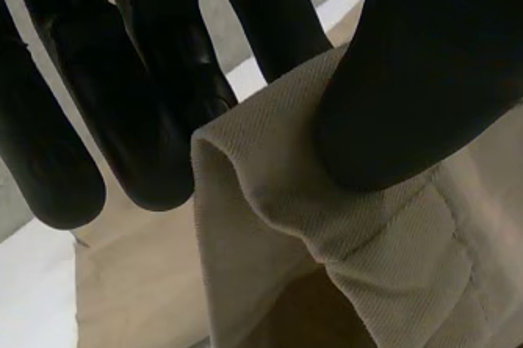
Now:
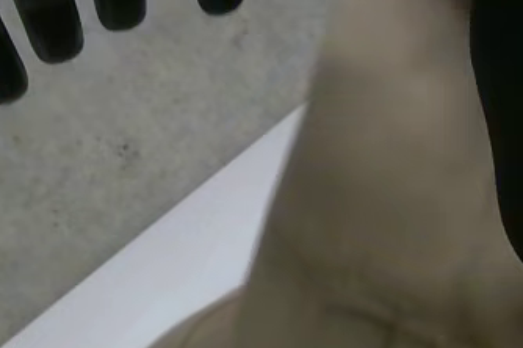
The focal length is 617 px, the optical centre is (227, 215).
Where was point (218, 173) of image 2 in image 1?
[321, 6]
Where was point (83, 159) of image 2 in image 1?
out of view
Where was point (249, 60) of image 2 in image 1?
out of view
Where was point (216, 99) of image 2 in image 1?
out of view
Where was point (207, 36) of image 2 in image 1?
out of view
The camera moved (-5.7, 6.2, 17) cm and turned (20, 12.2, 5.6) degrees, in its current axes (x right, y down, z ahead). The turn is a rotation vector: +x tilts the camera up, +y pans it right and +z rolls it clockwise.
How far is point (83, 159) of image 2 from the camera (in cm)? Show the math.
Same point in image 1: out of view, so can't triangulate
Estimated depth ≈ 57.5 cm
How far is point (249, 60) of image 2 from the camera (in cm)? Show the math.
Same point in image 1: out of view, so can't triangulate
Estimated depth ≈ 71.5 cm
